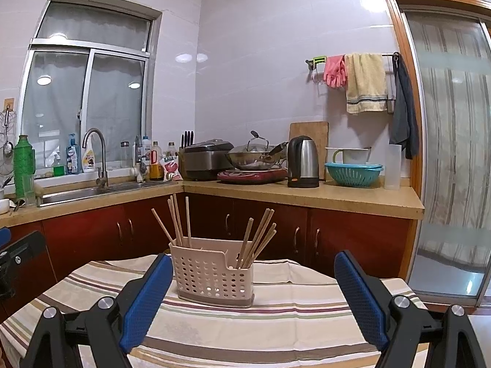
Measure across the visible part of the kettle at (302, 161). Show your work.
True size ≈ 14.2 cm
Edge pixels: (287, 161), (318, 161)
Size in pixels = 318 - 287 = 31 px
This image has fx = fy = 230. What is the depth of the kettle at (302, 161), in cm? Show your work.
Depth = focal length · true size / size in pixels = 230 · 14.2 / 31 = 105.4 cm
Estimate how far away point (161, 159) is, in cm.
146.5
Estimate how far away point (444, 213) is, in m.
1.046
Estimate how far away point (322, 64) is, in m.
1.170
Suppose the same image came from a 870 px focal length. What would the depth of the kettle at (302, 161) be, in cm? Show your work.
Depth = focal length · true size / size in pixels = 870 · 14.2 / 31 = 398.5 cm
